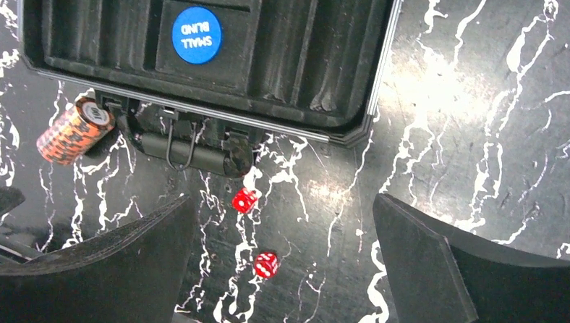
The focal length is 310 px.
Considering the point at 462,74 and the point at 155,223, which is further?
the point at 462,74

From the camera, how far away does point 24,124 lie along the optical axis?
0.36 m

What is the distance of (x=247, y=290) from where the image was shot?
0.33m

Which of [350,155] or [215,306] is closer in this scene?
[350,155]

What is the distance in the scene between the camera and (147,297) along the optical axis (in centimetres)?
9.8

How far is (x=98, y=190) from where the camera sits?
353 millimetres

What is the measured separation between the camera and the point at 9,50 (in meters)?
0.35

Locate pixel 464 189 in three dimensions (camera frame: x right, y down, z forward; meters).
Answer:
(0.149, 0.023, 0.257)

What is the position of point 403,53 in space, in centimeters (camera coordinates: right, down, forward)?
(9.7, -8.7, 25.2)

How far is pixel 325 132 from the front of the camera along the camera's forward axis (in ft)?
0.76

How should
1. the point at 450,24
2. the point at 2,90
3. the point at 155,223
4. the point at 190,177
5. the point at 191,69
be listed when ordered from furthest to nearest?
the point at 2,90 > the point at 190,177 > the point at 191,69 > the point at 450,24 > the point at 155,223

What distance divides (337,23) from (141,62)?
0.582 ft

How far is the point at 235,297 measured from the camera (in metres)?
0.33

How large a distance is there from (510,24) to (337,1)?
13.1 cm

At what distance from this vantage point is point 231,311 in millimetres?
335

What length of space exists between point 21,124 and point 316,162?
34.9 centimetres

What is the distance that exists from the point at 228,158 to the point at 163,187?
0.10 metres

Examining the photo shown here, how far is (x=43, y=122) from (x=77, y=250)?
360 mm

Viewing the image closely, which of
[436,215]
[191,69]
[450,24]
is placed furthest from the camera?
[191,69]

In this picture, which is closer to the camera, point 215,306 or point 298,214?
point 298,214

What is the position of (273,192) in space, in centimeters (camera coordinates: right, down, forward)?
(-1.1, 2.9, 30.0)

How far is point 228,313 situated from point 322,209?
0.518 ft

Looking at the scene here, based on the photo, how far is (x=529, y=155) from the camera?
241mm
